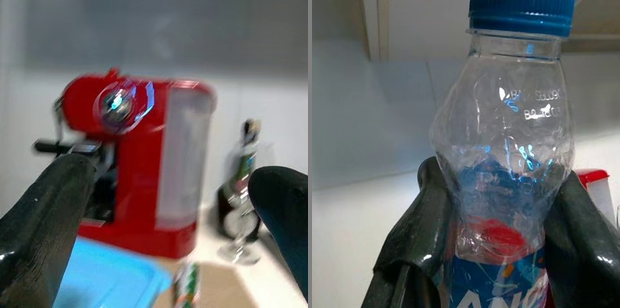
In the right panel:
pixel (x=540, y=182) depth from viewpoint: 7 centimeters
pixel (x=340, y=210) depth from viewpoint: 45 centimeters
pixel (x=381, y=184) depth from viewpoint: 48 centimeters
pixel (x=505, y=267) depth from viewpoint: 7 centimeters
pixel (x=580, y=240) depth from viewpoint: 6 centimeters
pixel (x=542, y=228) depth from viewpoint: 7 centimeters
